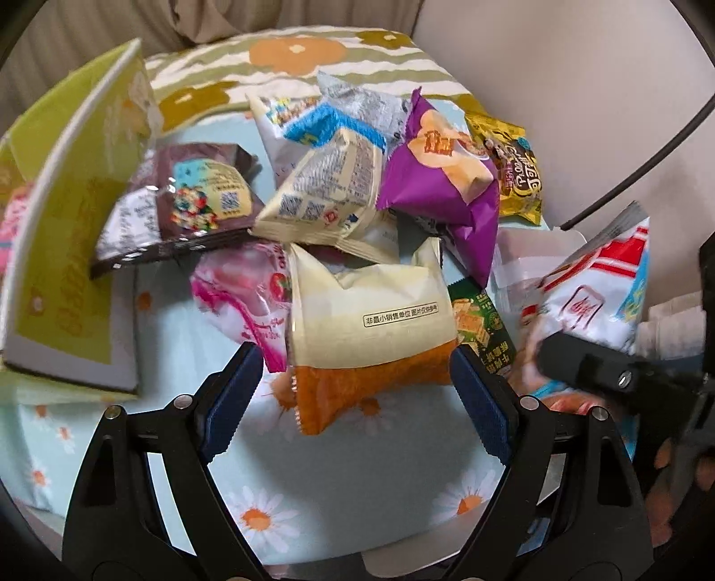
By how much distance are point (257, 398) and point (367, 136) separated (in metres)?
0.17

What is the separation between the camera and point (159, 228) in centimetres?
11.8

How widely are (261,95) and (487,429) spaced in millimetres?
709

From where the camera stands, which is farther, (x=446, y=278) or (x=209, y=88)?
(x=209, y=88)

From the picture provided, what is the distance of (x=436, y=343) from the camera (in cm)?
13.8

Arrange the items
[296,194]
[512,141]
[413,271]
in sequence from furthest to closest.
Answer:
1. [512,141]
2. [413,271]
3. [296,194]

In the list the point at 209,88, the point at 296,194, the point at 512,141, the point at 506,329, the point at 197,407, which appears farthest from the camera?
the point at 209,88

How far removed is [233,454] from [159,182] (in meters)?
0.17

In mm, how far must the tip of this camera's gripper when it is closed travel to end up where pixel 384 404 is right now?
59

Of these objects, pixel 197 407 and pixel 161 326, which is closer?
pixel 197 407

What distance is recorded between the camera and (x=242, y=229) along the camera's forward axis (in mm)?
140

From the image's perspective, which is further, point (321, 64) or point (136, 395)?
point (321, 64)

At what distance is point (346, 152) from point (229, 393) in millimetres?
124

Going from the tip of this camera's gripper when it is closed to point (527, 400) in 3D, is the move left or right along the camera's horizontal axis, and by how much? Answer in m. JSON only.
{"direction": "right", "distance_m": 0.054}

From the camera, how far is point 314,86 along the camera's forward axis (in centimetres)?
56.8

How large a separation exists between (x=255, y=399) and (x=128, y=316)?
118 millimetres

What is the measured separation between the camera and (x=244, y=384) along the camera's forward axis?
88mm

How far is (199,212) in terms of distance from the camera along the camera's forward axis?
13.0 cm

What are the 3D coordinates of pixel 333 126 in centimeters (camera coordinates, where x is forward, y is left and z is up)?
(14.1, 1.4, 8.5)

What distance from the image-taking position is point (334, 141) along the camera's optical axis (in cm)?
13.6

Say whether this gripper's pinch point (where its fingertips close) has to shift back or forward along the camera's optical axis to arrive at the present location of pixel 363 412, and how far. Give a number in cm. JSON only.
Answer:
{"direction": "forward", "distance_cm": 2.6}

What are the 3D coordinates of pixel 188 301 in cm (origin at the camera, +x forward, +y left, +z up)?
(16.7, 11.9, -1.9)

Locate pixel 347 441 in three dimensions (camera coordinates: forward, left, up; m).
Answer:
(0.147, 0.006, -0.103)

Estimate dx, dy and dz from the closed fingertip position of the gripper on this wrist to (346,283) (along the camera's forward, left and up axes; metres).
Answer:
(0.002, 0.005, 0.031)

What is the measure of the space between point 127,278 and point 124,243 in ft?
0.24

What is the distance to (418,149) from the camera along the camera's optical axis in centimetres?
16.0

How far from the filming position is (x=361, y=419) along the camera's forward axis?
15.5 centimetres
